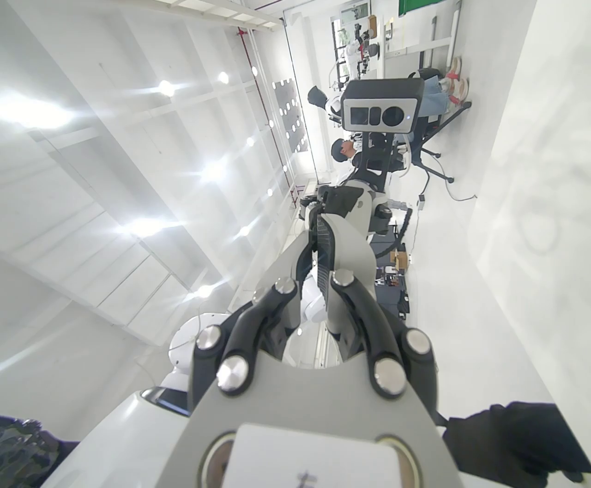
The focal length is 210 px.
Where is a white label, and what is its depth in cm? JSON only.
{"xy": [268, 456], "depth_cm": 4.5}
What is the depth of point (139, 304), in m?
3.149
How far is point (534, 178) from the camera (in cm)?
23.0
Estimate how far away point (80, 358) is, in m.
2.691
